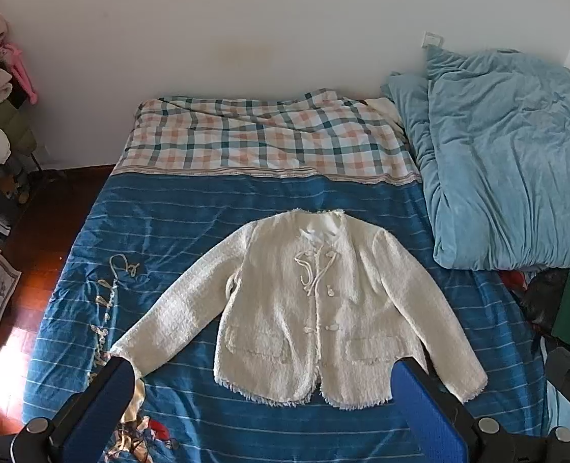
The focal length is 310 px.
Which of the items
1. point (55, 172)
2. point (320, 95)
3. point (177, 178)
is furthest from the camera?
point (55, 172)

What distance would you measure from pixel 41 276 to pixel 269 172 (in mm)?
1349

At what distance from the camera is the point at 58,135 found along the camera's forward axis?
1.47 metres

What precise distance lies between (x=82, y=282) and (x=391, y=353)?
2.751 ft

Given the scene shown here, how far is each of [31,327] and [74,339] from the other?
0.90 metres

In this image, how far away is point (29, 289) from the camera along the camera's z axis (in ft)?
4.15

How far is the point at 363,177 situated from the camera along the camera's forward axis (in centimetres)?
109.1

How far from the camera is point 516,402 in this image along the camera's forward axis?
535 mm

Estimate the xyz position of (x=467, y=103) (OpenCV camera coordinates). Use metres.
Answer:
(0.743, -0.543, 1.050)

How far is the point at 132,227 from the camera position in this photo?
87.4 cm

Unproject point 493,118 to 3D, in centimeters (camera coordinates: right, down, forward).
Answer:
(83.9, -48.3, 100.3)

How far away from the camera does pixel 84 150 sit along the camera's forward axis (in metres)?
1.60

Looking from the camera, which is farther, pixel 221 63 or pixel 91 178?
pixel 91 178

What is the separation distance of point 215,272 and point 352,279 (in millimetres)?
342

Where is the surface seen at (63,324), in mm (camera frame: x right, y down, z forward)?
(-594, 231, 664)

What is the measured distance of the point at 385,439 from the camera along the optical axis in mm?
535

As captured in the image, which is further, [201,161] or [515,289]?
[201,161]

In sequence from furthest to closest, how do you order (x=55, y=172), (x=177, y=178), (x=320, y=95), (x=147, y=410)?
(x=55, y=172), (x=320, y=95), (x=177, y=178), (x=147, y=410)

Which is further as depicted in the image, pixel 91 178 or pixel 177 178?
pixel 91 178

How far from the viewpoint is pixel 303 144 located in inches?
46.89

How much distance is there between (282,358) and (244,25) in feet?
4.10

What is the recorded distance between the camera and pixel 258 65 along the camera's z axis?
4.167 ft

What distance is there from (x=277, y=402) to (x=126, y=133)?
1574mm
